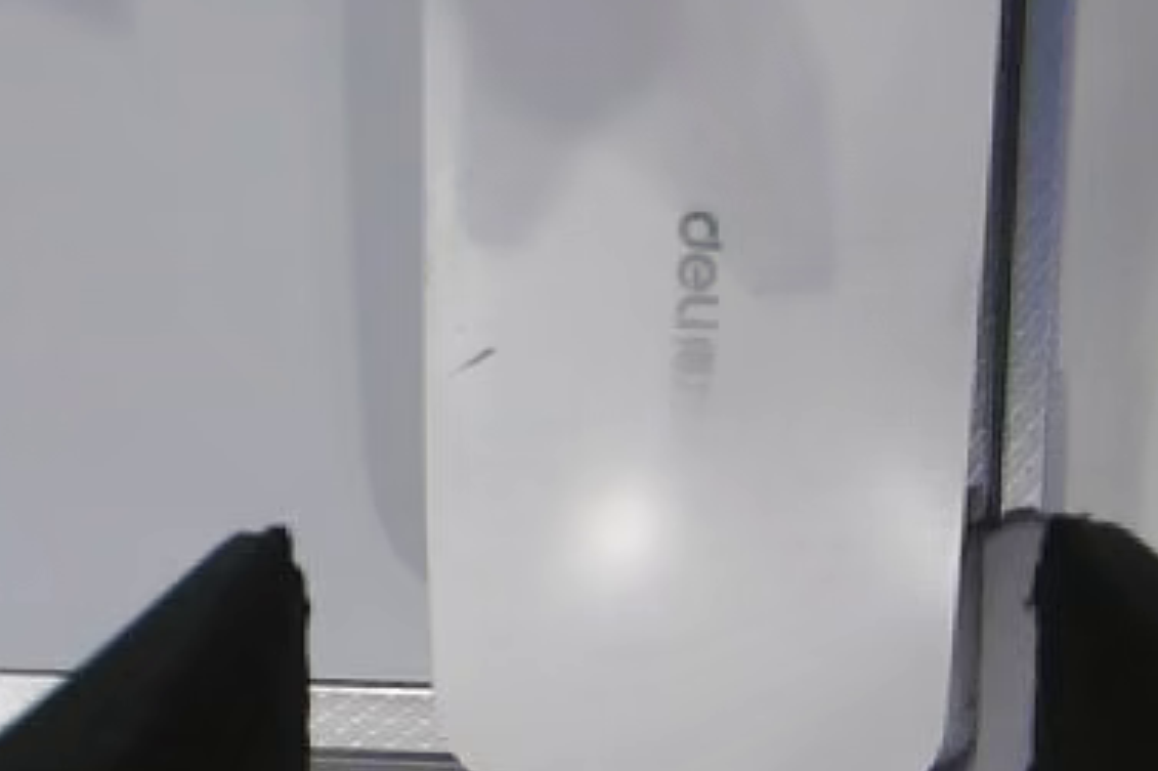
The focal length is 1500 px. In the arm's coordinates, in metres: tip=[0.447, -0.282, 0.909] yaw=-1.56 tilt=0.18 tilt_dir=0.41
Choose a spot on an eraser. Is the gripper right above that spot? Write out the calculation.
Eraser: pixel (701, 238)
Where the gripper would land: (684, 423)
Gap right in the image: about 0.001 m
Gap up in the image: about 0.021 m
Image right, in the arm's axes = (cos(yaw), sin(yaw)) = (cos(-1.56), sin(-1.56)) = (0.011, -1.000)
Image up, in the arm's axes = (-sin(yaw), cos(yaw)) = (1.000, 0.011)
Move = gap right * image right + gap up * image up = 0.001 * (0.011, -1.000) + 0.021 * (1.000, 0.011) = (0.021, -0.001) m
Target = tip + move = (0.447, -0.282) + (0.021, -0.001) = (0.468, -0.283) m
Distance to move = sqrt(0.021^2 + (-0.001)^2) = 0.021 m
Lined up (within 0.02 m)? 0.021 >= 0.02, so no
